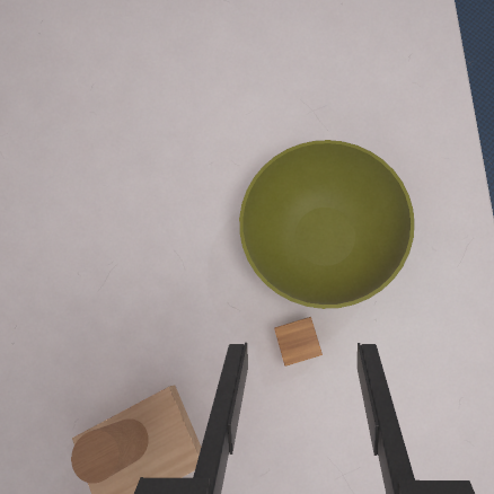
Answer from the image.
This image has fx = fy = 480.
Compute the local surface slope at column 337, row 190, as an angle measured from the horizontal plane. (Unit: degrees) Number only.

40

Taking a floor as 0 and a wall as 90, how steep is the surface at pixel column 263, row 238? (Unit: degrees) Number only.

55

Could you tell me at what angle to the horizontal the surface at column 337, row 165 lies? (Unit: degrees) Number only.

63

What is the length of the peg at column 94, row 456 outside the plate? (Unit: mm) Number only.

59

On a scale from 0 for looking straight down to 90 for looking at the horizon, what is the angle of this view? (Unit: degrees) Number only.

15

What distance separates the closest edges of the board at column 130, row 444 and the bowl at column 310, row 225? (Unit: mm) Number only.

118

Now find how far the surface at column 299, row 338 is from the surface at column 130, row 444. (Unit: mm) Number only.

145

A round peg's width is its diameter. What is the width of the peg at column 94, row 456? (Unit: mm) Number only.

33

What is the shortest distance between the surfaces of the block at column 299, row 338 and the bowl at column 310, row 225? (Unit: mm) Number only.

11

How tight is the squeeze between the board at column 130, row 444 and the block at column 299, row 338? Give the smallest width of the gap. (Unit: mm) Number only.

92

